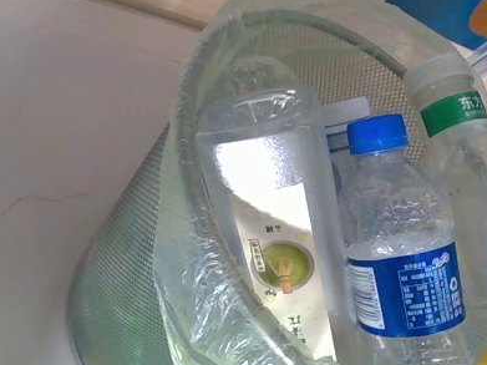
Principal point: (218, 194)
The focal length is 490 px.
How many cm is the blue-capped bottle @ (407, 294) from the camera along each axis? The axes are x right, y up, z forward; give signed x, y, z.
(9.4, -4.9, 24.1)
